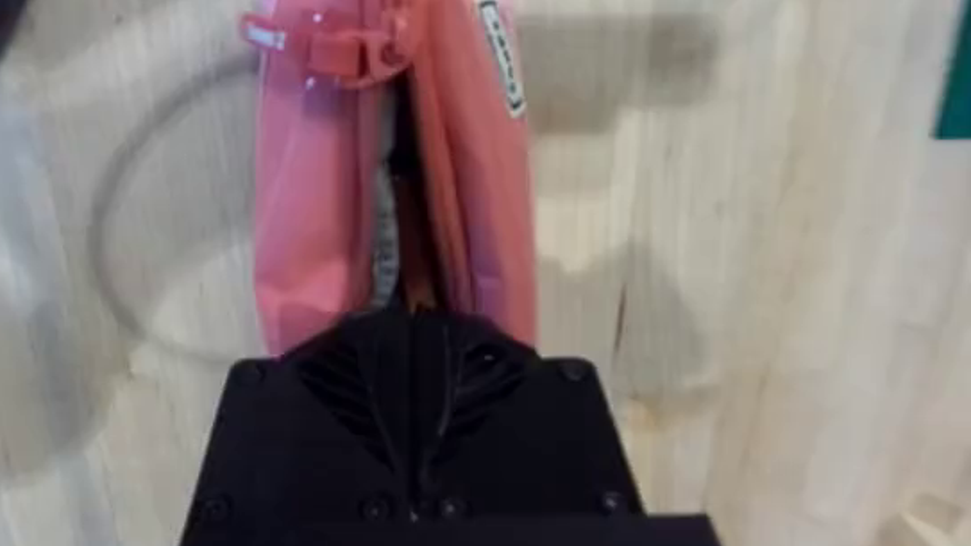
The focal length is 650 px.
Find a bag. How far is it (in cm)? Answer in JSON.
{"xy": [360, 29], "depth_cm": 16.2}
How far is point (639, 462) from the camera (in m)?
0.299
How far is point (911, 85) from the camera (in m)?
0.242
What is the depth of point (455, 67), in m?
0.183
